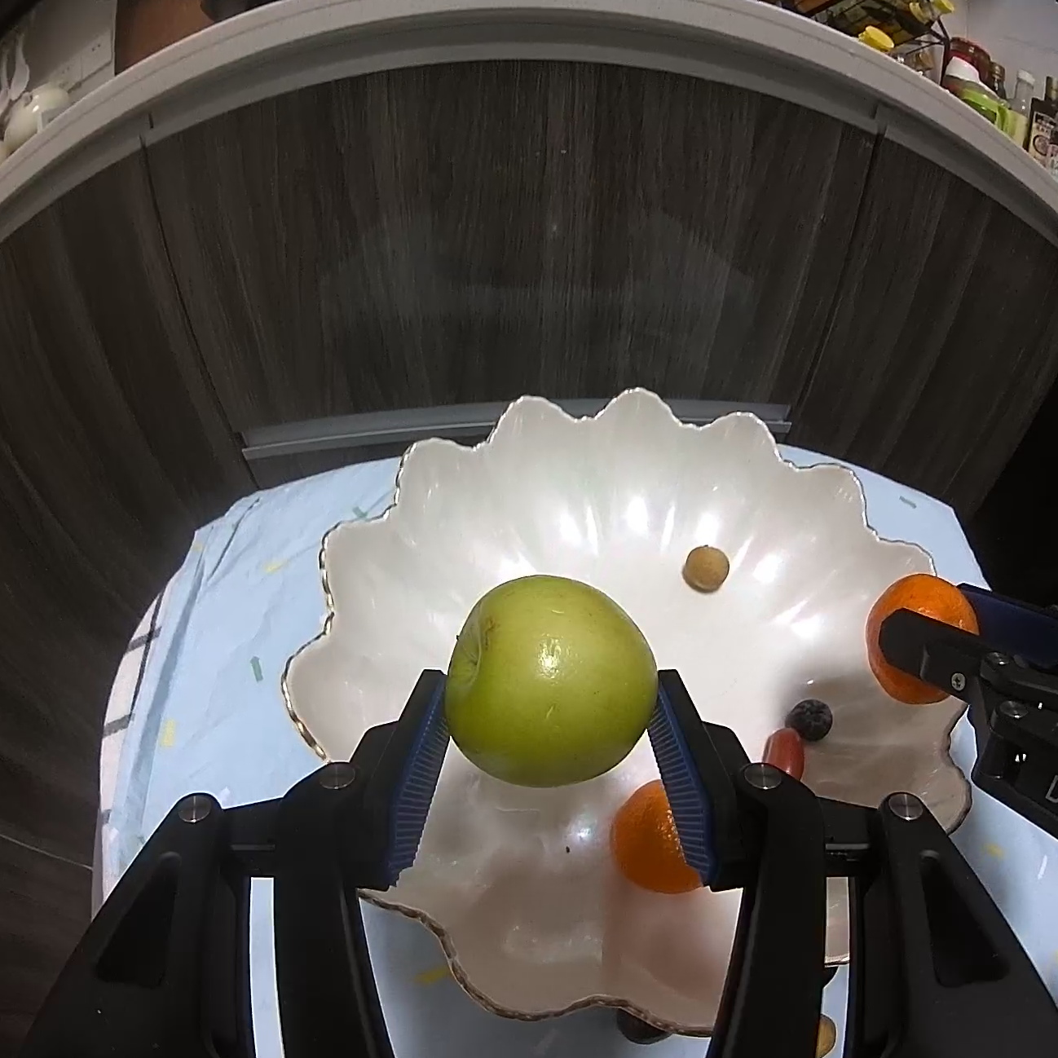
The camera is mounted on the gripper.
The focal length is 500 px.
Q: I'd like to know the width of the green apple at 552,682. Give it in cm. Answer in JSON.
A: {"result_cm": 4.4}
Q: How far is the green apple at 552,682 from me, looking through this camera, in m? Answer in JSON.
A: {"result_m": 0.092}
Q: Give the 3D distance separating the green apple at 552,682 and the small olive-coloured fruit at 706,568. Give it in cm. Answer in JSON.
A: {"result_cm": 17.9}
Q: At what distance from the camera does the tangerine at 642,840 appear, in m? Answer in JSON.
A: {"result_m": 0.154}
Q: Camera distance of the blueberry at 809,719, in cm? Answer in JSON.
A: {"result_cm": 20.1}
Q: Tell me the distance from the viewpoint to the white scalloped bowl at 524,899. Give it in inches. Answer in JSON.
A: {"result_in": 6.1}
